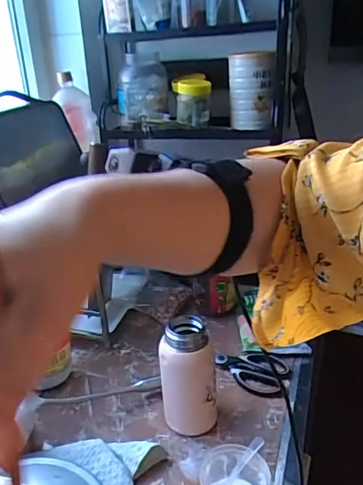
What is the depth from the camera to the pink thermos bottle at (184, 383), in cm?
63.7
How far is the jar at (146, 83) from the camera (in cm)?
97.9
